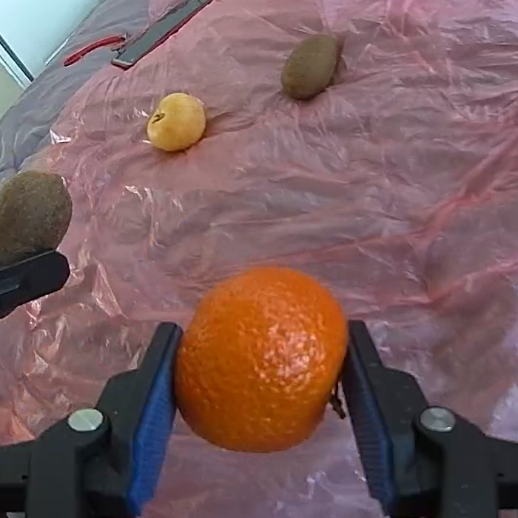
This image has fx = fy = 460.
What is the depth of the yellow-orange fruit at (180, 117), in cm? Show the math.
True span ~ 5.2 cm
Opposite edges: (164, 151), (191, 96)
Span in pixels = sqrt((191 - 164)**2 + (151 - 96)**2) = 61 px
Depth = focal length * true span / span in pixels = 460 * 5.2 / 61 = 39.2 cm
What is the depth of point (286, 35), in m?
0.408
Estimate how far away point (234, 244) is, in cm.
28.7
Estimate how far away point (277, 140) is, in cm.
33.4
